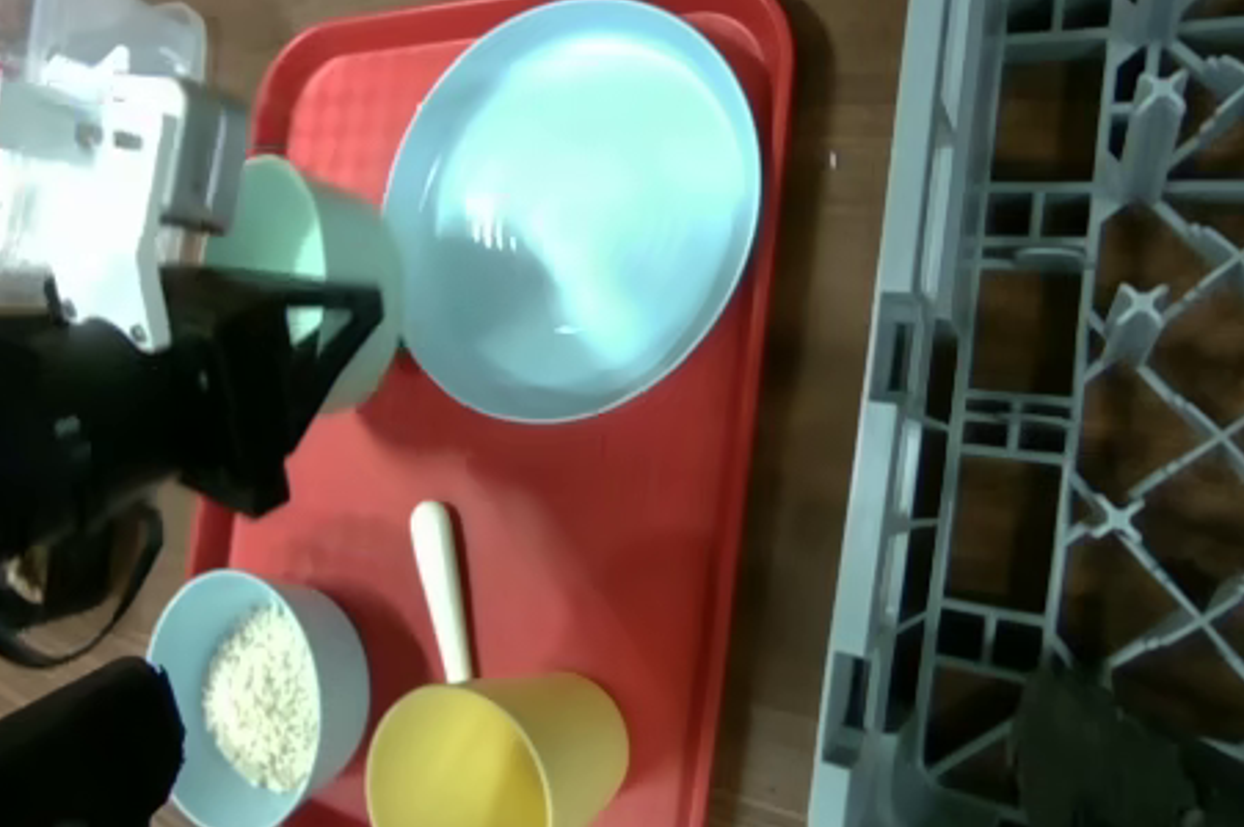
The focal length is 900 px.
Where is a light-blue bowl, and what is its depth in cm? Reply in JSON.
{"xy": [227, 806], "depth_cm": 42.4}
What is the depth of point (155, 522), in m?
0.509
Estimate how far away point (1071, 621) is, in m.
0.288
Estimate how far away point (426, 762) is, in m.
0.331
